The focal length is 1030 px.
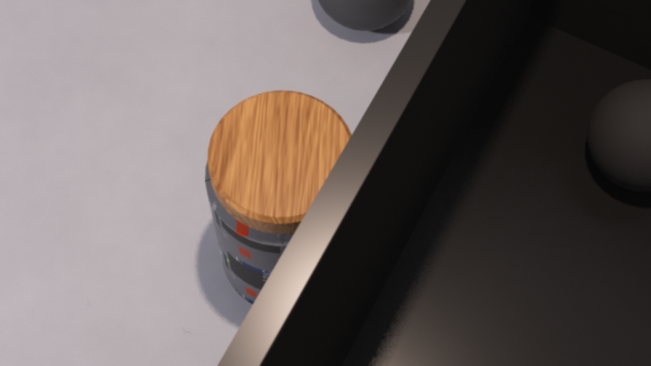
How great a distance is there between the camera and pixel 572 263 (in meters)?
0.521

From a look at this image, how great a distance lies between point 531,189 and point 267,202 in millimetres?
185

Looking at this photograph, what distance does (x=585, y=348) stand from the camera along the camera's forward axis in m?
0.503

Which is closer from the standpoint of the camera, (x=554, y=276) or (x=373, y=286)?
(x=373, y=286)

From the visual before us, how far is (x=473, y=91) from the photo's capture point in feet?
1.594

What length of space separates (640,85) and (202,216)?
0.230m

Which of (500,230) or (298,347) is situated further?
(500,230)

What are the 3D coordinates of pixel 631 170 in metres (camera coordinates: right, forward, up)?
(0.150, 0.502, 0.006)

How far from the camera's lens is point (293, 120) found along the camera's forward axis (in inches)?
16.64

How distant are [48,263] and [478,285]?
217mm

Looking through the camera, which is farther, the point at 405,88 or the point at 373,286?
the point at 373,286

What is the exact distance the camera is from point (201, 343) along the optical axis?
50.4 cm

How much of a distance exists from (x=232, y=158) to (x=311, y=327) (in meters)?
0.102

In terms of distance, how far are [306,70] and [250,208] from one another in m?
0.179

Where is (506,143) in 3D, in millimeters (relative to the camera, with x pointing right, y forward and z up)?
(97, 549, 21)

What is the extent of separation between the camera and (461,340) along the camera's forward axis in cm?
50.3

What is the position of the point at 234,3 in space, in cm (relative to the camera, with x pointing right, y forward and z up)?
(-5.2, 58.6, 10.2)

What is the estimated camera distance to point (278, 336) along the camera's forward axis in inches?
11.19

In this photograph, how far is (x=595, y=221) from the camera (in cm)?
53.1

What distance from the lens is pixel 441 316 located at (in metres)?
0.508

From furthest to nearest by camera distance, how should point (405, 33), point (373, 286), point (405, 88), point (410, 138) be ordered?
1. point (405, 33)
2. point (373, 286)
3. point (410, 138)
4. point (405, 88)

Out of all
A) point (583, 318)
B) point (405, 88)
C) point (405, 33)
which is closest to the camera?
point (405, 88)

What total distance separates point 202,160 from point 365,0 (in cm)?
12.1
